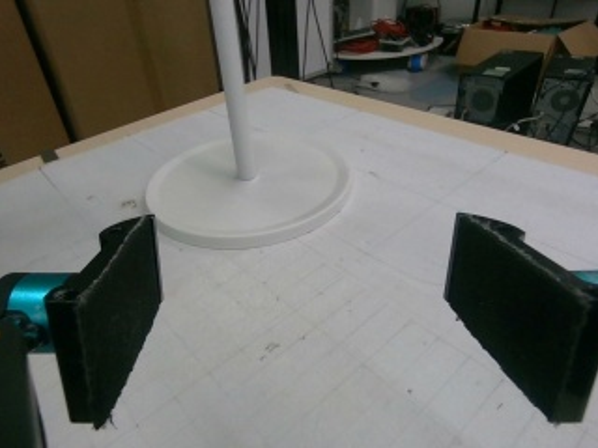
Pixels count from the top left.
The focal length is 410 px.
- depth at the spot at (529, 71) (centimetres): 172.8
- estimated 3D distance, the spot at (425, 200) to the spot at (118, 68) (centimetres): 178.4
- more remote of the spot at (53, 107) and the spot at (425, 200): spot at (53, 107)
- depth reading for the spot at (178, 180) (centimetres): 42.0
